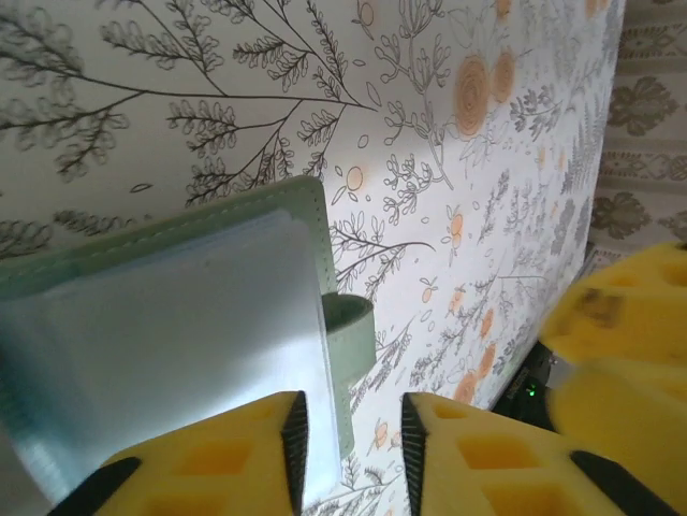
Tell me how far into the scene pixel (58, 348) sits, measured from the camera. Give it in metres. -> about 0.075 m
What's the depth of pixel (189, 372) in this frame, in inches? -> about 3.6 in
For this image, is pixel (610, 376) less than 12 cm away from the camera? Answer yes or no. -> yes
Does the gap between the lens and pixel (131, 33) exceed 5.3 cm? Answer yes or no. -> yes
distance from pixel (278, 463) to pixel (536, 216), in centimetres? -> about 32.7 cm
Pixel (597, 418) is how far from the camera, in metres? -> about 0.071 m
